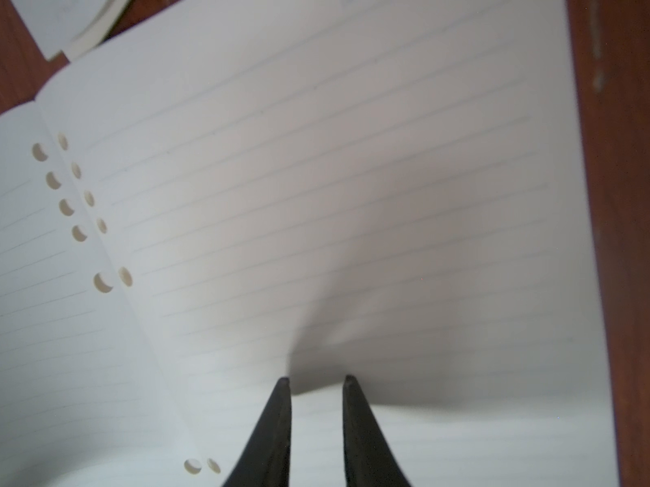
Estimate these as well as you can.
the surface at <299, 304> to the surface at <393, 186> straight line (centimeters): 4.7
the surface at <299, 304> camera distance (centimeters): 9.3
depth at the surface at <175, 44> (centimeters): 7.8
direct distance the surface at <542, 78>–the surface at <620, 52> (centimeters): 1.5
